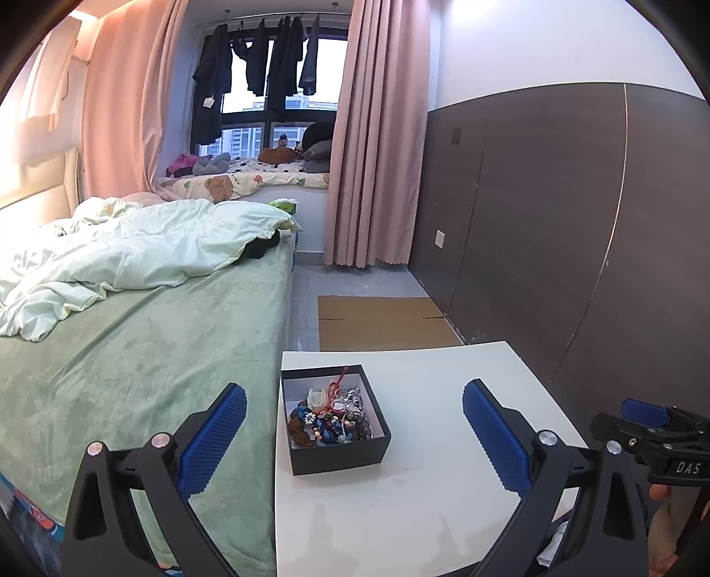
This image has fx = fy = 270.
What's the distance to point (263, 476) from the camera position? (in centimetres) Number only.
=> 25.3
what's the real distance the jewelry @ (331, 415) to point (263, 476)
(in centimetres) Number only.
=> 11.1
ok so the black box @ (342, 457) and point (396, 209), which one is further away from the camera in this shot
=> point (396, 209)
